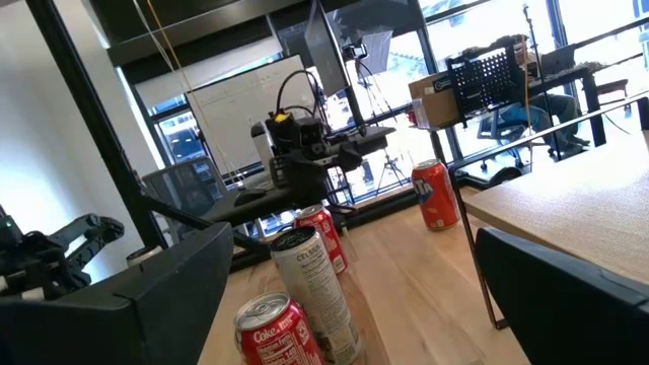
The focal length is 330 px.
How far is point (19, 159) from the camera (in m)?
2.380
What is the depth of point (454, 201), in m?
0.610
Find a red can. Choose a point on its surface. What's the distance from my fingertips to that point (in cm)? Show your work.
Where the fingertips would meet: pixel (363, 240), depth ≈ 10.9 cm
Red can: pixel (431, 181), depth ≈ 59.2 cm
Ahead = object depth − fingertip depth = 59.2 − 10.9 = 48.3 cm
Right of the fingertips ≈ 16.8 cm
Down from the fingertips ≈ -2.2 cm
Distance = √(ahead² + right² + down²) = √(48.3² + 16.8² + (-2.2)²) = 51.2 cm
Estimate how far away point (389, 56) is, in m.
3.575
